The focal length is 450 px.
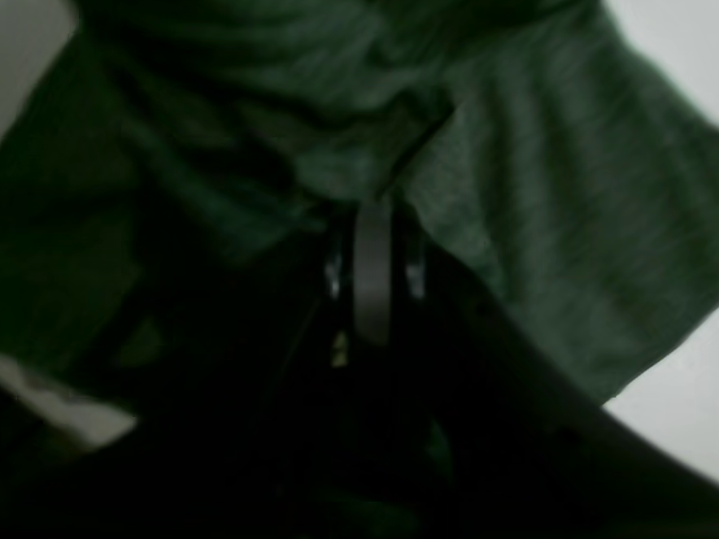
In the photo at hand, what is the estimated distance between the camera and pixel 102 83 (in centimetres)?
13.4

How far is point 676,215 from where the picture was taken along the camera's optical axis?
137 mm

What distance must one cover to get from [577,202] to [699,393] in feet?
0.300

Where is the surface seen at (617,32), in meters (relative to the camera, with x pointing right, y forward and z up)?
(0.079, 0.132, 0.073)

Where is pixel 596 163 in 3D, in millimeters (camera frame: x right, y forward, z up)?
(74, 135, 33)

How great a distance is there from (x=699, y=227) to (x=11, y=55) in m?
0.223

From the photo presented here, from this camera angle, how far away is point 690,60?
13.7 centimetres

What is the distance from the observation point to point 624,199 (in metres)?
0.137

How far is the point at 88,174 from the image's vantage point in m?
0.139

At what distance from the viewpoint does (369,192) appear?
0.442ft

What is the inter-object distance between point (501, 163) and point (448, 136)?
0.059 feet

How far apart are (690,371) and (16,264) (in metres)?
0.231

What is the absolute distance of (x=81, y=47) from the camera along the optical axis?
0.446ft

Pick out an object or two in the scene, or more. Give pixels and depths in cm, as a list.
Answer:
- t-shirt (576, 225): 13.7 cm

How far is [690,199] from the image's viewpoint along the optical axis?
0.136m
